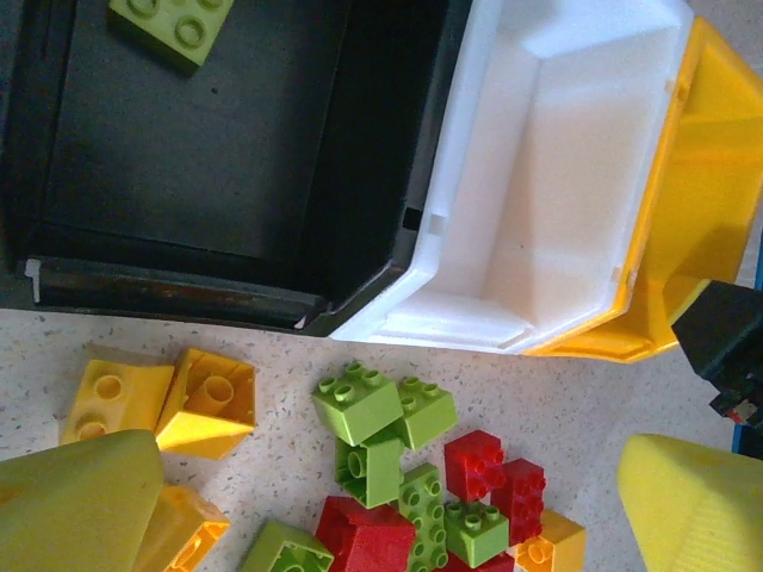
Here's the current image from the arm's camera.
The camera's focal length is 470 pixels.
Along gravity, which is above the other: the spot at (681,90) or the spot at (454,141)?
the spot at (681,90)
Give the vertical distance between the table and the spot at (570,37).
6.1 cm
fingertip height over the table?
13.6 cm
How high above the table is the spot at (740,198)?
10.2 cm
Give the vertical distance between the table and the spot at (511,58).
3.0 cm
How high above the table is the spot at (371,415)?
3.2 cm
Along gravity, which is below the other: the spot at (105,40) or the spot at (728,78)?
the spot at (105,40)
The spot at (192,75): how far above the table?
0.0 cm
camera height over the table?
20.9 cm
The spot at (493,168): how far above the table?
1.5 cm
